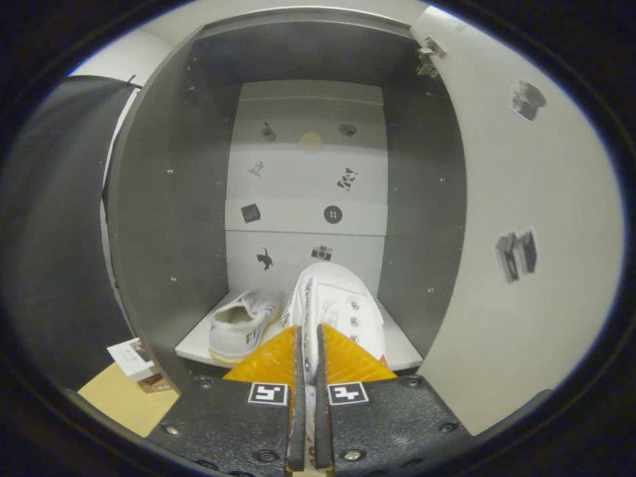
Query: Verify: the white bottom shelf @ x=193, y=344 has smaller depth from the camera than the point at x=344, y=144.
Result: yes
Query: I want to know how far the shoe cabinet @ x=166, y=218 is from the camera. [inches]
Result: Depth: 8.9 in.
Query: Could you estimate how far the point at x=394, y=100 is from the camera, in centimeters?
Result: Approximately 33.9 cm.
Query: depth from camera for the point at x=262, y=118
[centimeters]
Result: About 39.9 cm from the camera.
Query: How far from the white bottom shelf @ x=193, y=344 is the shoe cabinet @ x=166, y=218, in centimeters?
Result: They're about 21.0 cm apart.
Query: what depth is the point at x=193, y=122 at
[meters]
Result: Somewhere near 0.242 m.
